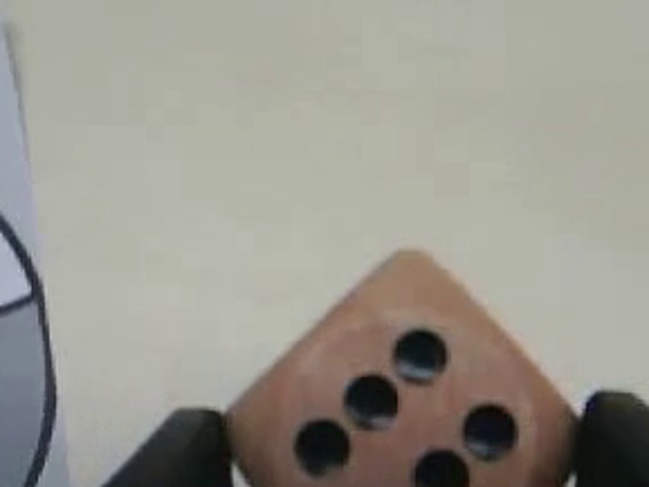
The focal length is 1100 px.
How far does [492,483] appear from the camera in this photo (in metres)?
0.095

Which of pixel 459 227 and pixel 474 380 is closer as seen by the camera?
pixel 474 380

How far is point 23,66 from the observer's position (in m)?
0.250

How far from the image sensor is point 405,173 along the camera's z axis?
0.233 metres

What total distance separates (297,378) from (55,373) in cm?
13.0

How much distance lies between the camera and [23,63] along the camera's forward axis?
0.250m

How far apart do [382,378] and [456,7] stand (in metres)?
0.146

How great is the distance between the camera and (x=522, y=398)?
4.51 inches

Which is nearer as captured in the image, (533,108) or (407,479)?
(407,479)

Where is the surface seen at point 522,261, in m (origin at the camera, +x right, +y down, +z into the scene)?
(0.041, 0.004, 0.226)

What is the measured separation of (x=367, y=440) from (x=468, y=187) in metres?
0.128

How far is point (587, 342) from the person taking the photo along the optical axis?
220mm

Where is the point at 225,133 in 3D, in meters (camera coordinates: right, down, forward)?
(-0.021, -0.024, 0.241)

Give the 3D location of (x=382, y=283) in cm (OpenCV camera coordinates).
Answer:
(0.6, 0.4, 11.8)

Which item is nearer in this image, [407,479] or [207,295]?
[407,479]

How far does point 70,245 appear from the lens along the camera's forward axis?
0.238 m

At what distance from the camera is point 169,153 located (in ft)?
0.790

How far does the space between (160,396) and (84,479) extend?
0.022m

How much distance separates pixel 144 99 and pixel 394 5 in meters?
0.059

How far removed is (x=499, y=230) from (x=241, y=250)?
0.054 meters

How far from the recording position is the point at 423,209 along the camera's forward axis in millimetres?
231
